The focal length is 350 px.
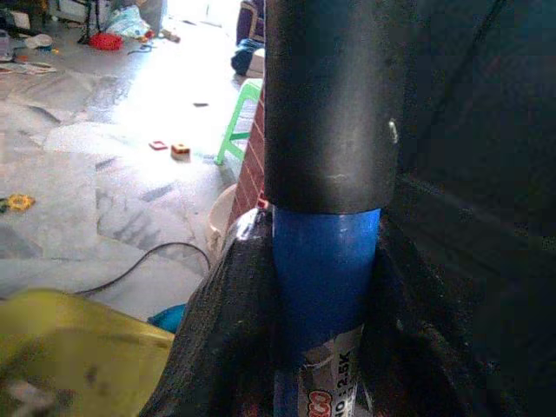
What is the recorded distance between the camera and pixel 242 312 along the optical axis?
5.9cm

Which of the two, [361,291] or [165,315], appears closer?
[361,291]

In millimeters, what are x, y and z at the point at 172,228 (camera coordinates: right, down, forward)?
(-376, 96, 1269)

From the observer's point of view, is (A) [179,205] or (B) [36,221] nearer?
(B) [36,221]

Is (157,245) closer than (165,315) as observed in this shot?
No

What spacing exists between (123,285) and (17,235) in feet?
1.213

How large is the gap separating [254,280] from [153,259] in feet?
3.774

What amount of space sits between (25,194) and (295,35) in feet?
4.772

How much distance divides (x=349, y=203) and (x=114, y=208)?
1360mm

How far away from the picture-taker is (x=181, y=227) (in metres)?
1.283

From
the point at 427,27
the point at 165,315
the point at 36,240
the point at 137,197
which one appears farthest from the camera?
the point at 137,197

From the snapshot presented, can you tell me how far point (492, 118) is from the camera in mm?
548

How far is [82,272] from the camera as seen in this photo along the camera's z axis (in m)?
1.026

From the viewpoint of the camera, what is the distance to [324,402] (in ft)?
0.266

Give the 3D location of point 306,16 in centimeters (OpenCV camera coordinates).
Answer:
(0.5, -3.0, 5.7)

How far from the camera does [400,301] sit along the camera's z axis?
0.202 ft

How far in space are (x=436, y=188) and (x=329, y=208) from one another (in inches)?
24.82

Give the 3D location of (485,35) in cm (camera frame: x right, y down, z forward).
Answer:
(30.3, -24.3, 51.5)

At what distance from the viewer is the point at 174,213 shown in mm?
1337

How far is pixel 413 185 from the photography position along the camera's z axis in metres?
0.648

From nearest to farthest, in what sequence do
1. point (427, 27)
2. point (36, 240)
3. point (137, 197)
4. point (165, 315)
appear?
1. point (427, 27)
2. point (165, 315)
3. point (36, 240)
4. point (137, 197)

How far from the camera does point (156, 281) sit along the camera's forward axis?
1.061m
